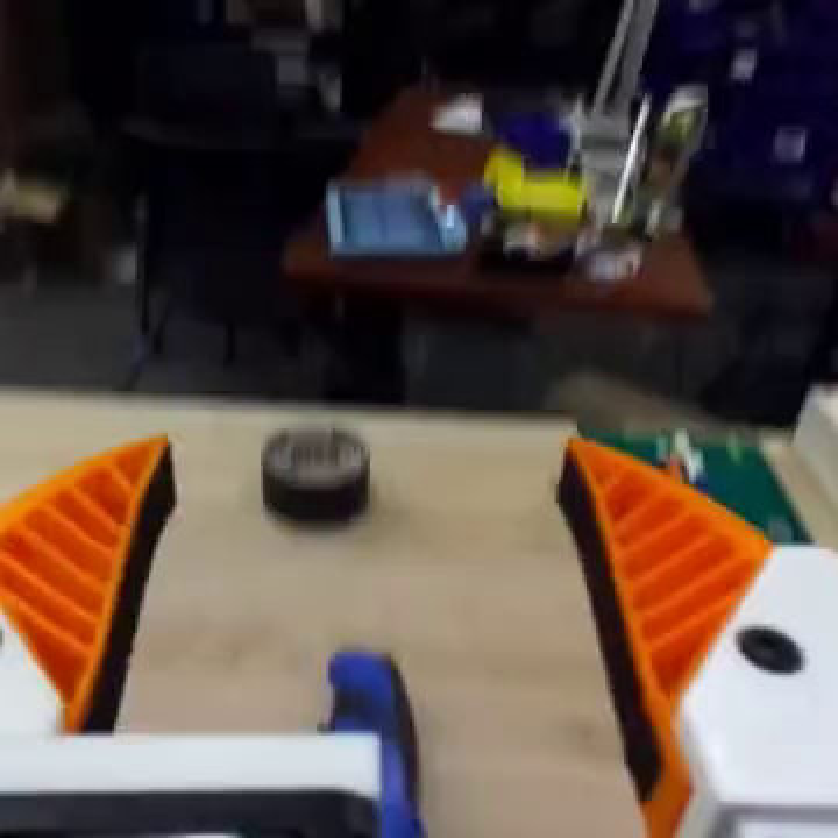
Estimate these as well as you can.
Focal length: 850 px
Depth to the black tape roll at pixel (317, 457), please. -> 66.6 centimetres
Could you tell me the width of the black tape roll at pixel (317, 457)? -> 8.0 centimetres
